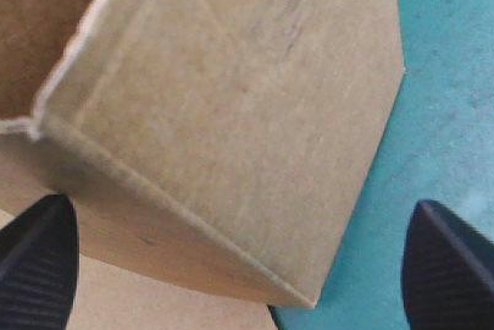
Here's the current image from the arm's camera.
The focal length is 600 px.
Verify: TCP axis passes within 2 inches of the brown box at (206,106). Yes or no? yes
